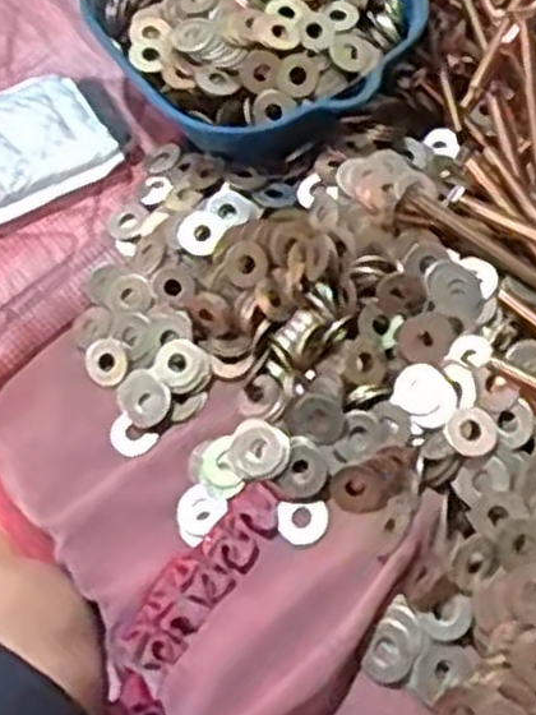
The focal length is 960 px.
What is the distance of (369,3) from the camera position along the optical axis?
1.802ft

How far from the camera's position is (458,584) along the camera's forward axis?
0.464 meters

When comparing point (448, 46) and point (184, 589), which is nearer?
point (184, 589)

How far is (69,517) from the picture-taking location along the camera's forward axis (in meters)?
0.509

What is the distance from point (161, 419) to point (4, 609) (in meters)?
0.115

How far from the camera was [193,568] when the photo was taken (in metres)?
0.484

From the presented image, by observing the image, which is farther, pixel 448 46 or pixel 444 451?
pixel 448 46

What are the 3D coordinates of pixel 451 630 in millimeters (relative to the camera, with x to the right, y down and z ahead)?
(83, 118, 459)

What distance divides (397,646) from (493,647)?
42 millimetres

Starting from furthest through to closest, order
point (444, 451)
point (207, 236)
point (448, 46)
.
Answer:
point (448, 46) > point (207, 236) > point (444, 451)

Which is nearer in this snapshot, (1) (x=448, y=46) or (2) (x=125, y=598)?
(2) (x=125, y=598)

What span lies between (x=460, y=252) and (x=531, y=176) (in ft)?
0.253

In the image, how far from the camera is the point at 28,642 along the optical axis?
46.0 cm

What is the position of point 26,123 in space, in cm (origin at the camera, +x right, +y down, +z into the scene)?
(-14.9, -14.4, 58.4)

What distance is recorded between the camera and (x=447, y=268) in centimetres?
49.7

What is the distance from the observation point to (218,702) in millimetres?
469

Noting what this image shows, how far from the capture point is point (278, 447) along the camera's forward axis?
49.9cm

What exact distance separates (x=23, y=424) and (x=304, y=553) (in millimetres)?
165

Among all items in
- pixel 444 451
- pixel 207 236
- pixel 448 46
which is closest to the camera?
pixel 444 451

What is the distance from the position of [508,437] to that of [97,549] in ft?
0.678

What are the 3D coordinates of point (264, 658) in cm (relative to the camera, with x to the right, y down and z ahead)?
(0.0, 13.1, 47.2)

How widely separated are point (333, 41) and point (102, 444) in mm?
257

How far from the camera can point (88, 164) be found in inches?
22.52
